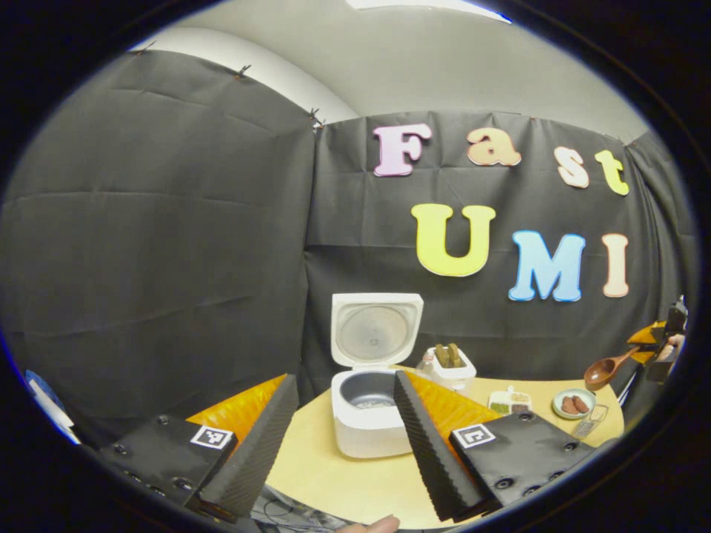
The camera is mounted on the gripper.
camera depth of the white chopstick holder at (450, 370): 65 cm
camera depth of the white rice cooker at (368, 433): 39 cm
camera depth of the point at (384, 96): 221 cm
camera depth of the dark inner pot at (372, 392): 67 cm
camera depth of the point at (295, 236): 115 cm
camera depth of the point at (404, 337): 68 cm
